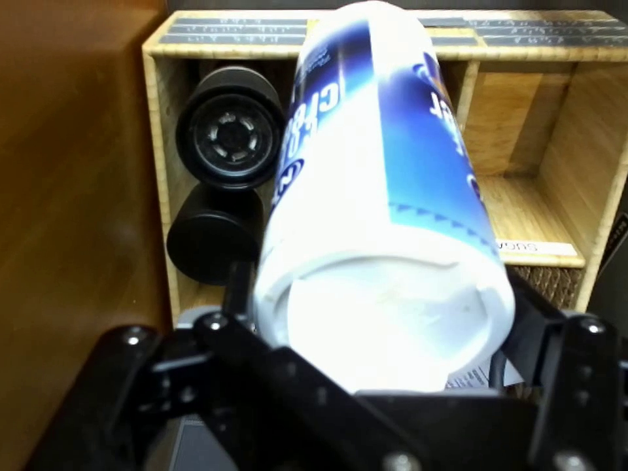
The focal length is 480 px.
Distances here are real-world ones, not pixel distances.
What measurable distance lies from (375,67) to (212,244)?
0.147 meters

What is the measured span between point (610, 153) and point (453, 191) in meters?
0.226

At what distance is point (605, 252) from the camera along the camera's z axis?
0.397m

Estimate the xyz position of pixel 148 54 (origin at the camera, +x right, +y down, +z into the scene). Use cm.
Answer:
(-10.1, -11.1, 28.7)

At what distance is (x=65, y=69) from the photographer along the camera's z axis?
0.687 ft

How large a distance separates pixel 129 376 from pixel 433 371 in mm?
92

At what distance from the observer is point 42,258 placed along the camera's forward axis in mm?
198

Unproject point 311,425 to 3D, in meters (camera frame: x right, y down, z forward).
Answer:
(0.000, 0.032, 0.080)

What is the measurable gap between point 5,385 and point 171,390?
0.357 feet

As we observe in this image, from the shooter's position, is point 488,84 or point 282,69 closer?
point 282,69

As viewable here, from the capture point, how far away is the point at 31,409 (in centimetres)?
19.5

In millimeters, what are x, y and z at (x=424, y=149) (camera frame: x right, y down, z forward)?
(35, -27, 154)

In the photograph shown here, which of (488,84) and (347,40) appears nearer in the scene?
(347,40)

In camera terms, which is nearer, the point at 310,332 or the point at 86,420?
the point at 86,420

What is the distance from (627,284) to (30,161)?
16.10 inches

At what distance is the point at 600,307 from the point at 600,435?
1.240 feet

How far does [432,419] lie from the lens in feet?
0.302

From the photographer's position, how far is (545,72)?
1.196ft

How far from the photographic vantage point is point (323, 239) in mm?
129

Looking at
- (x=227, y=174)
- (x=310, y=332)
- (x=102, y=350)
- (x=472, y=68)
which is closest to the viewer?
(x=102, y=350)

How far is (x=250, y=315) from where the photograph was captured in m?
0.134

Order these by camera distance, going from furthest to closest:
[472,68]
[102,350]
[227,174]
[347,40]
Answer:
[472,68], [227,174], [347,40], [102,350]

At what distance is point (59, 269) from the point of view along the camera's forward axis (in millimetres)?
214
